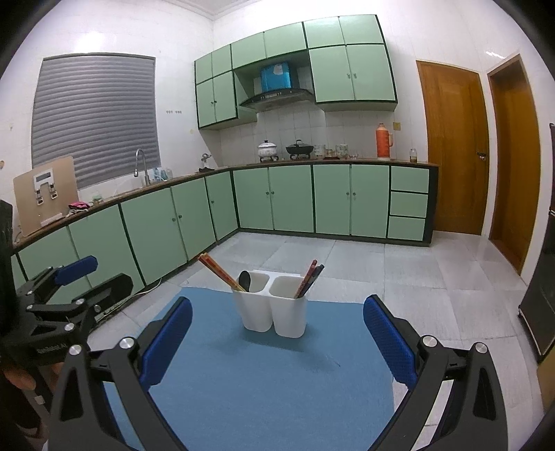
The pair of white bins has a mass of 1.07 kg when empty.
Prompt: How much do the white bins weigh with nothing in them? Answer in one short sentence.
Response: The empty white bins weigh 1.07 kg.

Prompt: For the log: distance between the mat at (264, 375) and pixel (327, 207)? Give it in cm.
Response: 186

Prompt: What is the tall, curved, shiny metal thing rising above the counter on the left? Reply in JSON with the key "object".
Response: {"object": "faucet"}

Prompt: Find the distance between the mat at (264, 375) and the camera. Give it in cm.
Response: 34

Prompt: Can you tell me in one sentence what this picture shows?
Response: A robot gripper with black fingers faces a kitchen with pale green cabinets, where white bins holding long-handled items stand at the far end of a flat blue surface.

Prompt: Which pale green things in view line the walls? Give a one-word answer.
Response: Cabinets

